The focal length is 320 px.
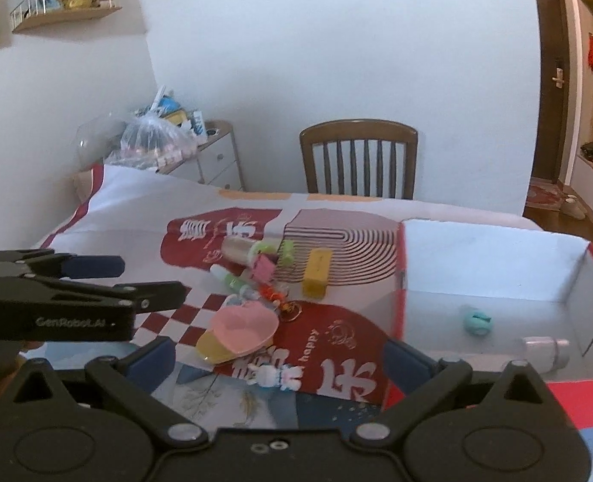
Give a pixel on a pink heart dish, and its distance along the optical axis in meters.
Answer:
(244, 329), 0.341 meters

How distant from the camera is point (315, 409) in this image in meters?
0.287

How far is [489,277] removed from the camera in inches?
14.24

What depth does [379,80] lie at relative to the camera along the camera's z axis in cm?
105.9

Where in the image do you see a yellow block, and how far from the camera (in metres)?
(318, 271), 0.417 metres

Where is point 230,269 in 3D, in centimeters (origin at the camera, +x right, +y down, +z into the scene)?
(-10.5, 4.4, 49.9)

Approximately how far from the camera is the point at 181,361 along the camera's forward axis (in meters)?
0.351

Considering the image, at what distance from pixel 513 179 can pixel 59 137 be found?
1.718 m

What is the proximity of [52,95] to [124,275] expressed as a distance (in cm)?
78.8

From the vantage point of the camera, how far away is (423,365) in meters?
0.091

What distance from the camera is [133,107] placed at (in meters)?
1.138

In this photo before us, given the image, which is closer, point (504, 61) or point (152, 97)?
point (504, 61)

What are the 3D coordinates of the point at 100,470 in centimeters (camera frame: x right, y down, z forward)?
(-3.3, 3.9, 3.6)

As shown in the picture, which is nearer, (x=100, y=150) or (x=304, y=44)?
(x=100, y=150)

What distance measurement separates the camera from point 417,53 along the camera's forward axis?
96.1 cm

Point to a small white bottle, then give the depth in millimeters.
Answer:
(543, 350), 249 millimeters

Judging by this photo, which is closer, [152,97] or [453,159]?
[453,159]

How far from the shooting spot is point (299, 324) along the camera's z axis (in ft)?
1.248

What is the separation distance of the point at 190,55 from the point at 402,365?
1448 millimetres

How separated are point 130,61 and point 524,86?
5.196ft
